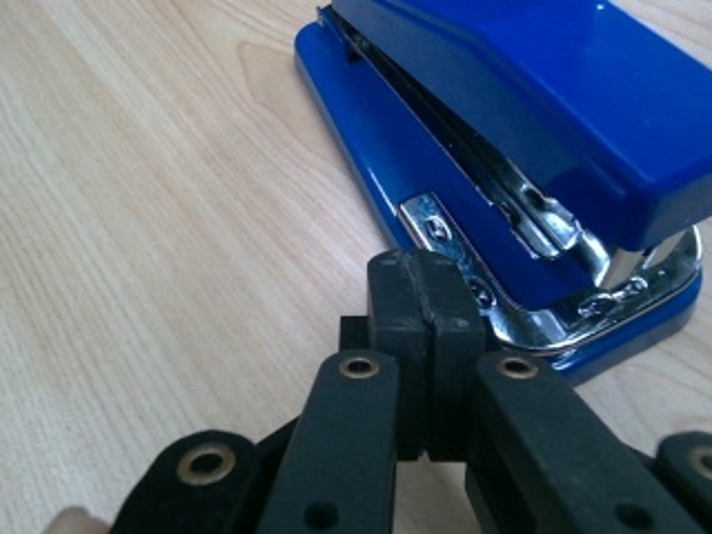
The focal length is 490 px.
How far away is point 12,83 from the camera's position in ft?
0.60

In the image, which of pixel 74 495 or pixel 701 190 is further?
pixel 74 495

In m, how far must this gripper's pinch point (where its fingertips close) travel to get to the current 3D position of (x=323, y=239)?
0.03

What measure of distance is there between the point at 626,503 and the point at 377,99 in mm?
120

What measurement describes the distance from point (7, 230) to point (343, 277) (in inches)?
4.05

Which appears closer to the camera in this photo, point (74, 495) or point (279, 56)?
point (74, 495)

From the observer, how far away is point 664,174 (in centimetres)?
6.9

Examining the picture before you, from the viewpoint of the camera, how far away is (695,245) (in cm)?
10.0

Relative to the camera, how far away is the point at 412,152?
5.04 inches

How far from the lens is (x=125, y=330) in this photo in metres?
0.12

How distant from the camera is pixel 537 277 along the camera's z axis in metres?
0.10

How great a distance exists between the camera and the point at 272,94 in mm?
159

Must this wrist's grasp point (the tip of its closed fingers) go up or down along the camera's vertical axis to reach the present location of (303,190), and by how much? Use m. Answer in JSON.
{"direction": "up", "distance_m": 0.028}

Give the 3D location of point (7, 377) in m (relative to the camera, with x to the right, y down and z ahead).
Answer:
(-0.085, 0.027, 0.120)

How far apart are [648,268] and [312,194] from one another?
8.5cm

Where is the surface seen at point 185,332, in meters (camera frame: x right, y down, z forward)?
(-0.041, 0.016, 0.119)

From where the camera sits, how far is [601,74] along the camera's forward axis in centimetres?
8.2

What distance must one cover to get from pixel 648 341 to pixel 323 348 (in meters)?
0.07

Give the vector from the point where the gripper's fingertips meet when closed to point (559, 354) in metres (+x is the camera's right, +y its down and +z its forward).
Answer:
(0.029, 0.012, -0.015)

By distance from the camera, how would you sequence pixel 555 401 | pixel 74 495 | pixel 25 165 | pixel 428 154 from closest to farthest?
1. pixel 555 401
2. pixel 74 495
3. pixel 428 154
4. pixel 25 165

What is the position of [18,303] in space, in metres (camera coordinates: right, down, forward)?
(-0.089, 0.010, 0.130)

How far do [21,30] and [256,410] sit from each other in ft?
0.64

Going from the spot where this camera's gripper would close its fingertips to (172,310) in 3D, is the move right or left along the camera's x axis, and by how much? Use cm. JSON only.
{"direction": "left", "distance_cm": 5.8}

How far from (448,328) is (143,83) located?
0.15 meters

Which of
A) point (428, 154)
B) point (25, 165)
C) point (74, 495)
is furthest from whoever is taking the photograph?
point (25, 165)

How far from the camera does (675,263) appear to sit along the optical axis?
0.10m

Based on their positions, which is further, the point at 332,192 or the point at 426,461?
the point at 332,192
